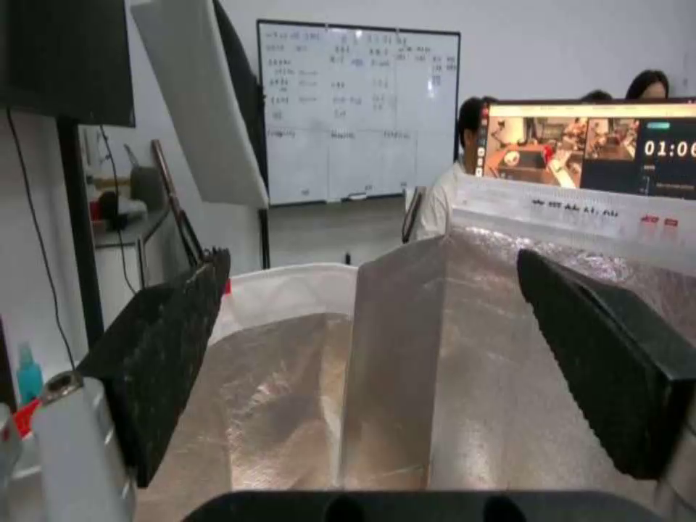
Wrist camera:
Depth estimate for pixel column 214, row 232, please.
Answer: 289.2 centimetres.
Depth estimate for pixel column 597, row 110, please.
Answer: 110.8 centimetres.
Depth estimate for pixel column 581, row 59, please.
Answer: 340.7 centimetres.
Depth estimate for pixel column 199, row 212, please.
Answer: 281.1 centimetres.
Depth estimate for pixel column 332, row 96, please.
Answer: 280.9 centimetres.
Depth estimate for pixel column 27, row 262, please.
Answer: 89.6 centimetres.
